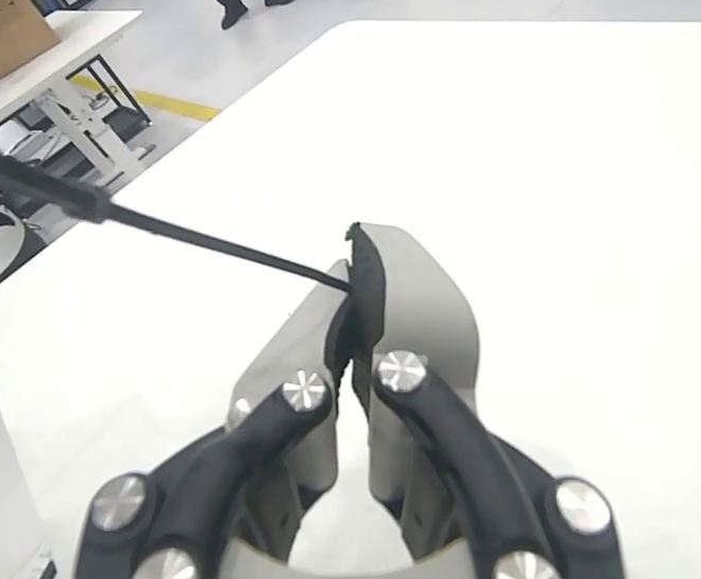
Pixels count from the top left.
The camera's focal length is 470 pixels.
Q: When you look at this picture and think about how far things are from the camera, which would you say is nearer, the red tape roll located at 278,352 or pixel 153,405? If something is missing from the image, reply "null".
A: null
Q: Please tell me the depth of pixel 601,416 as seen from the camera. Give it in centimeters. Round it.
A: 22
